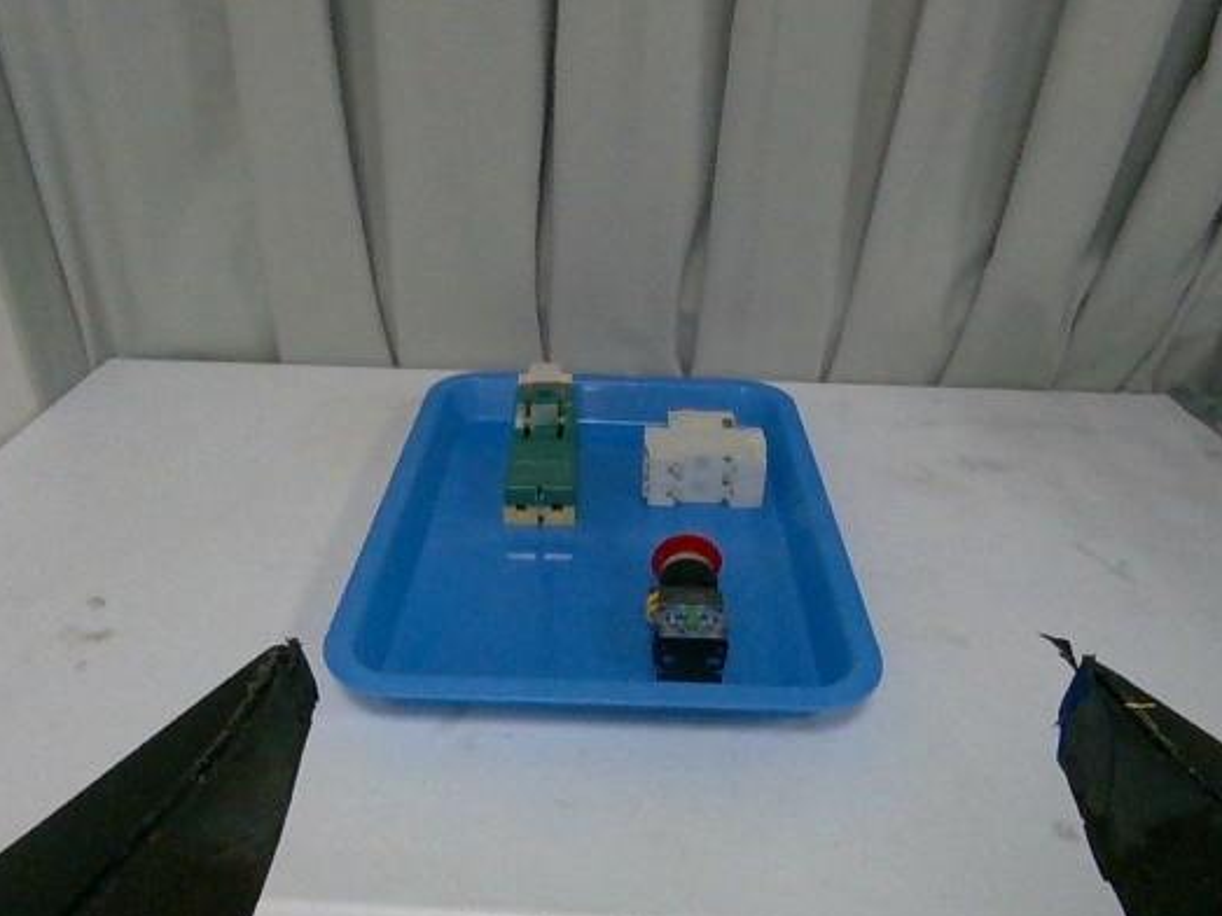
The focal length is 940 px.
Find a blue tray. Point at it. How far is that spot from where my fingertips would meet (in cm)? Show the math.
Where the fingertips would meet: pixel (672, 655), depth ≈ 10.2 cm
Blue tray: pixel (468, 608), depth ≈ 50.7 cm
Ahead = object depth − fingertip depth = 50.7 − 10.2 = 40.5 cm
Right of the fingertips ≈ -7.5 cm
Down from the fingertips ≈ 6.0 cm
Distance = √(ahead² + right² + down²) = √(40.5² + (-7.5)² + 6.0²) = 41.6 cm
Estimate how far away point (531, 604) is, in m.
0.511
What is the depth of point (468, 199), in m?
0.665
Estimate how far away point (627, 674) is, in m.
0.465
